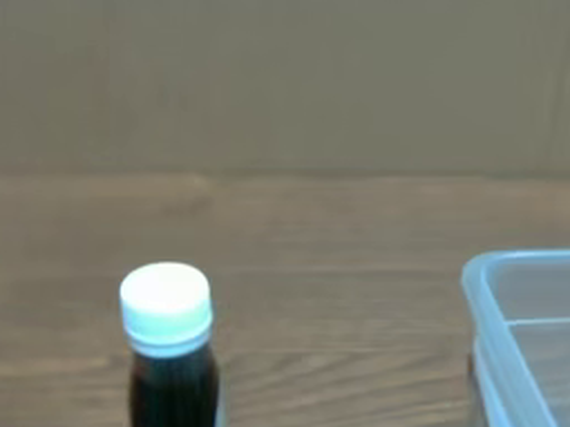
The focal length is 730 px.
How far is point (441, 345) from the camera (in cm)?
41.7
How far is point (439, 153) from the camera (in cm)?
61.5
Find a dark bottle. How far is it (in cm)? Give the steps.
Position in the image: (177, 410)
Edge pixels: (129, 410), (219, 403)
Apparent span = √((219 - 129)² + (410 - 403)²) = 90 px
Real span ≈ 3.1 cm
Depth = focal length × real span / apparent span = 730 × 3.1 / 90 = 25.1 cm
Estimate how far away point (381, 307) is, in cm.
44.6
